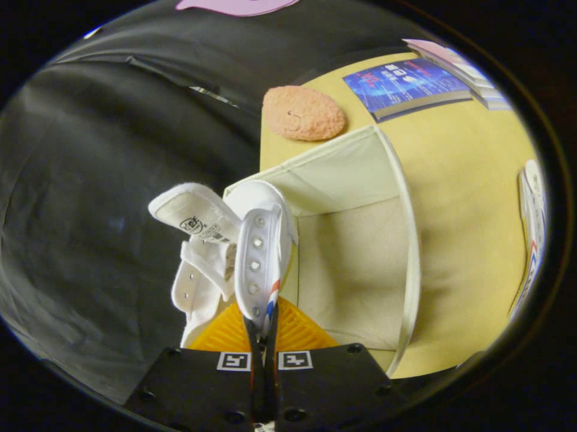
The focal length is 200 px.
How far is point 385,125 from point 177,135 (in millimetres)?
512

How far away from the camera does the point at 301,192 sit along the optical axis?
0.237 meters

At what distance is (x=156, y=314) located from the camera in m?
0.340

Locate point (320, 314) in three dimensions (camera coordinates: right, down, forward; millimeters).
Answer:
(59, 185, 287)

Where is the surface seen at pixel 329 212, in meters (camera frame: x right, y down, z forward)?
(0.066, -0.008, 0.317)

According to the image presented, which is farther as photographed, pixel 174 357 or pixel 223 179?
pixel 223 179

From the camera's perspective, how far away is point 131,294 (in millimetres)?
301

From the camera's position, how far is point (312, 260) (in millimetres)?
322

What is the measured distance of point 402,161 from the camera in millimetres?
265

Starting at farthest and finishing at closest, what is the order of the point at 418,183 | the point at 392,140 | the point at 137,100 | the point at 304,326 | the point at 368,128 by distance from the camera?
the point at 137,100 > the point at 392,140 > the point at 418,183 > the point at 368,128 > the point at 304,326

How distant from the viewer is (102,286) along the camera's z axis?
0.249 meters

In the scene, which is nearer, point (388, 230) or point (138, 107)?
point (388, 230)

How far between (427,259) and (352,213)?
139 millimetres

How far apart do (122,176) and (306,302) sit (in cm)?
49.9

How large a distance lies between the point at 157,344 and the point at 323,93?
29.97 inches

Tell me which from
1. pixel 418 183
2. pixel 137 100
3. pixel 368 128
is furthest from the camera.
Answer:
pixel 137 100

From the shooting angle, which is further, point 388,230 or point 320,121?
point 320,121

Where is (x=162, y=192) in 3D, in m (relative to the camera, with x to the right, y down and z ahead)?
(-0.300, -0.070, 0.403)

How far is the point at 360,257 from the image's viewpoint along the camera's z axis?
0.271 m

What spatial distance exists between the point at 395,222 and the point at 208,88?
0.722m

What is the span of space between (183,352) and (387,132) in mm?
396

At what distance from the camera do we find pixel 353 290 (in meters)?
0.265

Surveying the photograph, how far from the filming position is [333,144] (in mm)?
143
